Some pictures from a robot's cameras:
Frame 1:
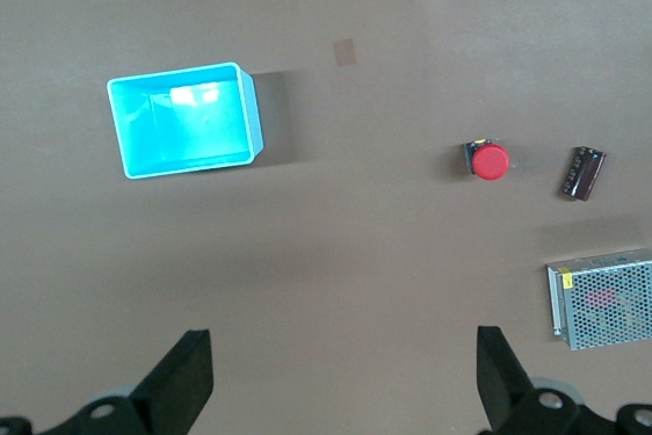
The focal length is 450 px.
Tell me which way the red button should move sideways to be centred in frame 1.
left
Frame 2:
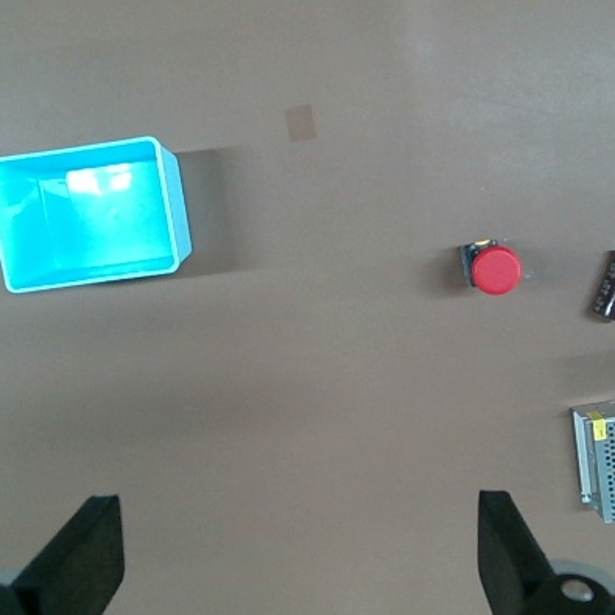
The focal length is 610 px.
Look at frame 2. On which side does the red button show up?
right
